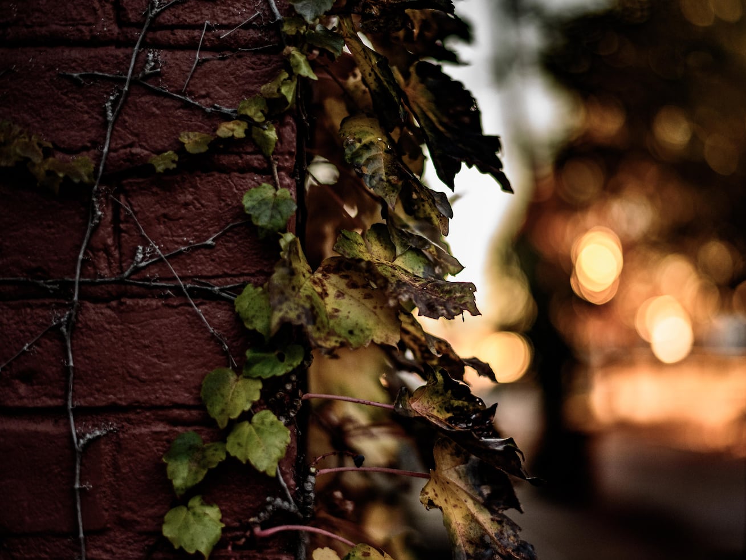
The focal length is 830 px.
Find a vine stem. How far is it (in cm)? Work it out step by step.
Position in the image: (375, 470)
Edges: (318, 470), (428, 474)
Apparent span = √((428 − 318)² + (474 − 470)²) = 110 px
Physical span ≈ 6.4 cm
Distance = focal length × physical span ÷ apparent span = 830 × 6.4 ÷ 110 = 48.3 cm
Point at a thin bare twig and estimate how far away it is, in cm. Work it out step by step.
Position in the image: (181, 284)
Edges: (116, 199), (236, 366)
Apparent span = √((236 − 116)² + (366 − 199)²) = 206 px
Physical span ≈ 11.4 cm
Distance = focal length × physical span ÷ apparent span = 830 × 11.4 ÷ 206 = 45.9 cm
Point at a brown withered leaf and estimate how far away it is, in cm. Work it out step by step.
Position in the image: (451, 125)
Edges: (411, 67), (505, 191)
Apparent span = √((505 − 411)² + (191 − 67)²) = 156 px
Physical span ≈ 9.7 cm
Distance = focal length × physical span ÷ apparent span = 830 × 9.7 ÷ 156 = 51.6 cm
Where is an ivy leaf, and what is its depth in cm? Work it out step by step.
Position in the image: (406, 275)
Edges: (341, 234), (478, 314)
Apparent span = √((478 − 341)² + (314 − 234)²) = 159 px
Physical span ≈ 8.7 cm
Distance = focal length × physical span ÷ apparent span = 830 × 8.7 ÷ 159 = 45.4 cm
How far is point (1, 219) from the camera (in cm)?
46.2
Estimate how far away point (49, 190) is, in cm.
46.0
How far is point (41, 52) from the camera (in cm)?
46.8
